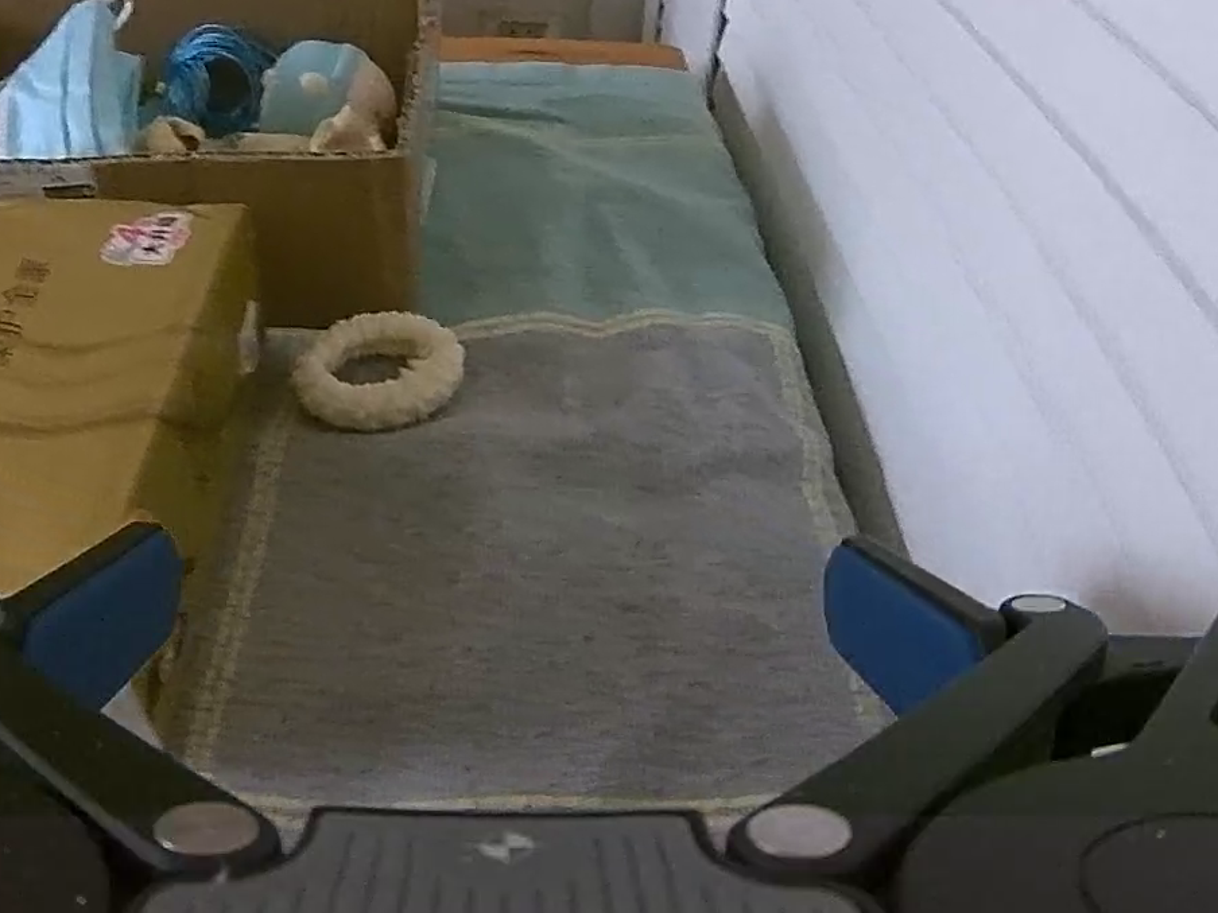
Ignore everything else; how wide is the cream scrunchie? 1.9in
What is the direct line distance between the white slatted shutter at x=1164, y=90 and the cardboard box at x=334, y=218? 8.3in
